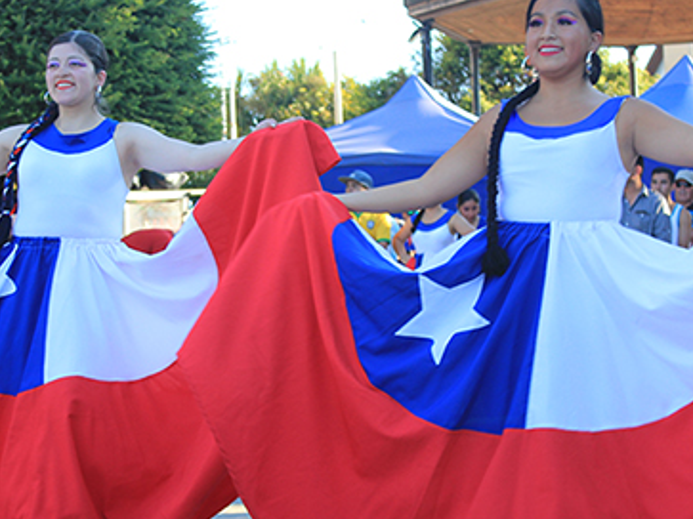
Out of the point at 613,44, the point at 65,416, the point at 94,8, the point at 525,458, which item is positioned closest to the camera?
the point at 525,458

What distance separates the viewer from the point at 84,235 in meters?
4.39

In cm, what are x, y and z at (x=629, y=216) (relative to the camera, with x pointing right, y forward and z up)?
(212, 968, 32)

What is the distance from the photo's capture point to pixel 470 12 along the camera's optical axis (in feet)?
80.3

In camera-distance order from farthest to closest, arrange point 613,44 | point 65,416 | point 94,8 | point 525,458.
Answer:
point 613,44 > point 94,8 > point 65,416 > point 525,458

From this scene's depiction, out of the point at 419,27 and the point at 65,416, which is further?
the point at 419,27

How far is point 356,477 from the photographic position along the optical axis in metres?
3.47

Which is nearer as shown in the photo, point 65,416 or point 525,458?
point 525,458

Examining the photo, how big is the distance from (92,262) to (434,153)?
12.9 meters

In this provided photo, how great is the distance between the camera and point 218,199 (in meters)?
4.37

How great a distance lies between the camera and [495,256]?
141 inches

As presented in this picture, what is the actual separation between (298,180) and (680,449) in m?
1.53

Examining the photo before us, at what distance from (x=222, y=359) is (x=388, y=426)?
50 cm

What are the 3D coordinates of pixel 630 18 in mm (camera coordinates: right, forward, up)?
(5452, 24845, 4631)

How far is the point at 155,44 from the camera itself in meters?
22.0

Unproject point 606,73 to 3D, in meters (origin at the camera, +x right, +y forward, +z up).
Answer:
(10.62, 52.88, 7.61)

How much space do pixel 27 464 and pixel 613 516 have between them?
180 cm

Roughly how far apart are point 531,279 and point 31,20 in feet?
61.4

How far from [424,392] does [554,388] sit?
35 centimetres

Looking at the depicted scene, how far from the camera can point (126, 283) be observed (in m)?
4.29

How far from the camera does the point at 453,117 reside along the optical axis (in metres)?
18.6

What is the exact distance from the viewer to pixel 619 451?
3.35 m

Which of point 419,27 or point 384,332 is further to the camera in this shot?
point 419,27
